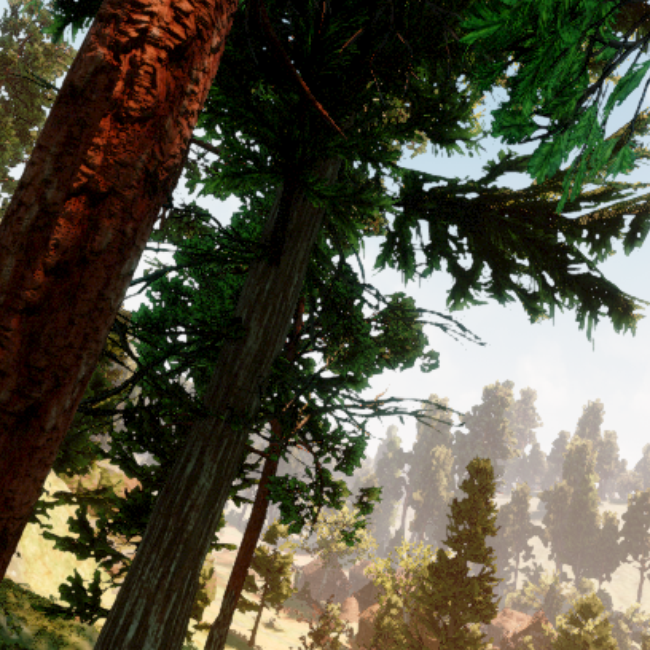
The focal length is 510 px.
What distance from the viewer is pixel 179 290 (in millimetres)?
19117

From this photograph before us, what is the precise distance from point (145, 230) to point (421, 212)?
45.6 feet

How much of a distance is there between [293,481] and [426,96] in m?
11.1

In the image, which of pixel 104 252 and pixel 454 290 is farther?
pixel 454 290

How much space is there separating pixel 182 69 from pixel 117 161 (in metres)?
0.46

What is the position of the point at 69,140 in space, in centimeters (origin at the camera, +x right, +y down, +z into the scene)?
(-88, -63, 205)

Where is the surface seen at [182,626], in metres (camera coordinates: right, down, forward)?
(-2.96, 6.34, 10.32)

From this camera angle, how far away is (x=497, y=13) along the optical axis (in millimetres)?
1613

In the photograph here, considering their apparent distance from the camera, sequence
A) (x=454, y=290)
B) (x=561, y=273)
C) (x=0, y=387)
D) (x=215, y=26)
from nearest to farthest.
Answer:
(x=0, y=387), (x=215, y=26), (x=561, y=273), (x=454, y=290)

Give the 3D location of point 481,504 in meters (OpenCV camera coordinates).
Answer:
(14.26, 16.27, 42.98)

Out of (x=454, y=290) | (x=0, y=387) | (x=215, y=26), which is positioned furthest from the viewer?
(x=454, y=290)

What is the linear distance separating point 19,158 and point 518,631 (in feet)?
268

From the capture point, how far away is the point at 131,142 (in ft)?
6.91

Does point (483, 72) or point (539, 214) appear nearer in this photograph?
point (483, 72)

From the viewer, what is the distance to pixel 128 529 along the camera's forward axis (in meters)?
21.1

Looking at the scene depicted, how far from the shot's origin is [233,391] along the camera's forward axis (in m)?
12.1

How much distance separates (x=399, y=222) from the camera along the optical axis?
15547 mm

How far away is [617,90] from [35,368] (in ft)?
7.40

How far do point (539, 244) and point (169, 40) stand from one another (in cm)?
1462

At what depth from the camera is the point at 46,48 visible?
201 ft

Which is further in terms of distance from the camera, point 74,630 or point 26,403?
point 74,630

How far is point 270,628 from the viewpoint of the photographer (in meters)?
57.5

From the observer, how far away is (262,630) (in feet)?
180
